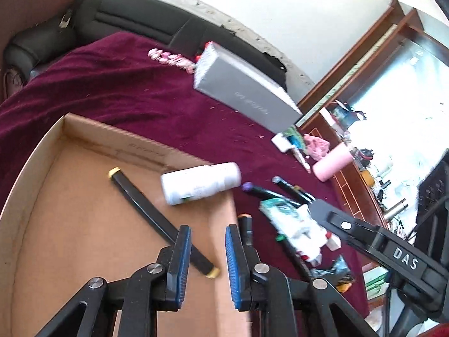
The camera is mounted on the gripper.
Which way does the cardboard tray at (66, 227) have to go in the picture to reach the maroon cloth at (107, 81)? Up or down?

up

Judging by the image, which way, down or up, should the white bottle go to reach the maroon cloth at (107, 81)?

up

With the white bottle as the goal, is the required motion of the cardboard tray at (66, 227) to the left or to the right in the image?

right

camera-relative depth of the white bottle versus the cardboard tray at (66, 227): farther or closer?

farther

